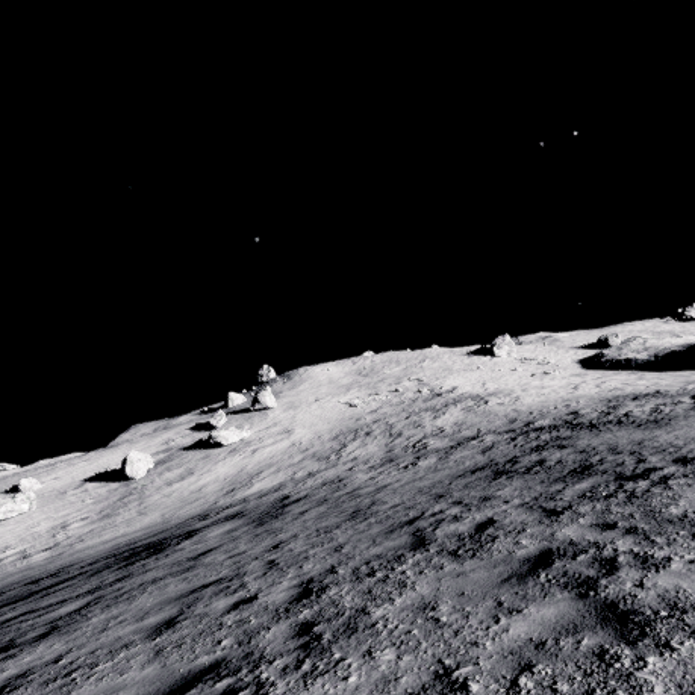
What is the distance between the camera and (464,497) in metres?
10.9

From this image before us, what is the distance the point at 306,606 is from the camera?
6.08 metres

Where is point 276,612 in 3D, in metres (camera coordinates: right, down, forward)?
(-0.95, 3.52, 6.11)

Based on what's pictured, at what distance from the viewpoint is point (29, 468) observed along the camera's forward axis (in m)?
50.7

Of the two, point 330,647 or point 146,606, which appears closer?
point 330,647

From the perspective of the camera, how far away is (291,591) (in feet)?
22.7

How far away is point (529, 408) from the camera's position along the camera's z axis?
29.2 m

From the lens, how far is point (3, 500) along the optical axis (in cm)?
3011

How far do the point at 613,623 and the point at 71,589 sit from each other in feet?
41.7

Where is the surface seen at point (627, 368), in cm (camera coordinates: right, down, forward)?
(2904, 261, 5397)

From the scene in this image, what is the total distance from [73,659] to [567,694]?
6.28 meters

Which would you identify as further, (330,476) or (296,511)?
(330,476)

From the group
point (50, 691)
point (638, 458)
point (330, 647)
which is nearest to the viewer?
point (330, 647)

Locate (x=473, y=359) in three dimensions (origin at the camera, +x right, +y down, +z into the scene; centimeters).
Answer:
(1643, 205, 6678)

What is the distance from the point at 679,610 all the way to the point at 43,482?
4703 cm

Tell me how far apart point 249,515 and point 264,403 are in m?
34.0

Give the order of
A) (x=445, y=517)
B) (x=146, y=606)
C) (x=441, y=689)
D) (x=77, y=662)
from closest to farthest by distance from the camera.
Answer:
(x=441, y=689) → (x=77, y=662) → (x=146, y=606) → (x=445, y=517)

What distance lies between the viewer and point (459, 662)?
153 inches

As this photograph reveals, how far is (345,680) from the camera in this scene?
13.0 ft

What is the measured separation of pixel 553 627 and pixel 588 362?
208ft

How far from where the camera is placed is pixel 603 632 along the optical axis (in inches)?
153

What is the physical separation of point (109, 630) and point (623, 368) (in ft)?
188

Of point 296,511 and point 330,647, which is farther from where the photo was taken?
point 296,511
